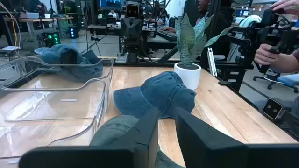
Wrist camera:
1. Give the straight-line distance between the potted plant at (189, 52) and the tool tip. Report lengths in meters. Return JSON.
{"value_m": 0.431}
